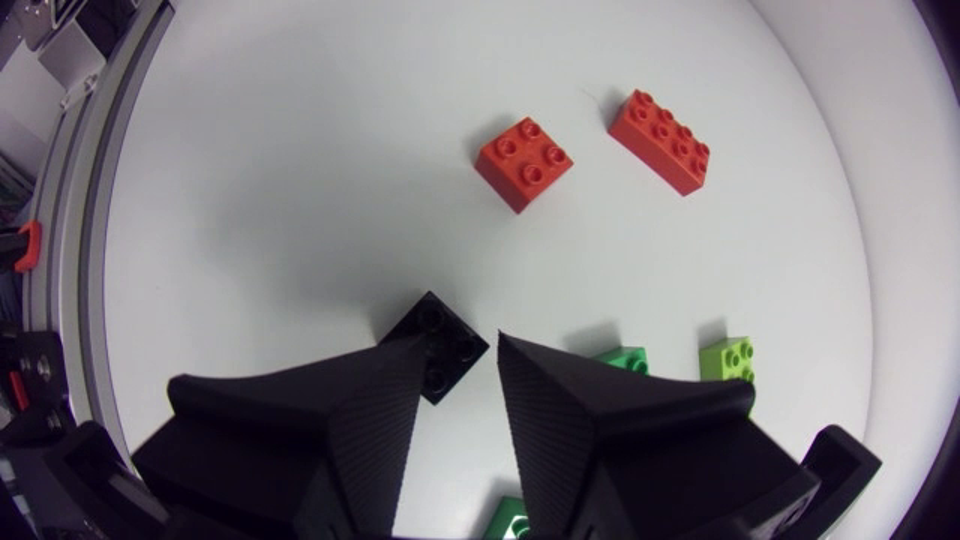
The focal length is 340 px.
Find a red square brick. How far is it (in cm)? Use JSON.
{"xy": [525, 162], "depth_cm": 14.3}
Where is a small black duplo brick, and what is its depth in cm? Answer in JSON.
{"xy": [438, 342], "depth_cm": 12.3}
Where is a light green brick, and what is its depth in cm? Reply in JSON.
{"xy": [728, 357], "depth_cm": 13.9}
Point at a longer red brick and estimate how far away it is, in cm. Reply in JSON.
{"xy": [660, 140], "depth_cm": 16.0}
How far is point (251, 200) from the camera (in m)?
0.14
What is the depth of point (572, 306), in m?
0.15
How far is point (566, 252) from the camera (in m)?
0.16
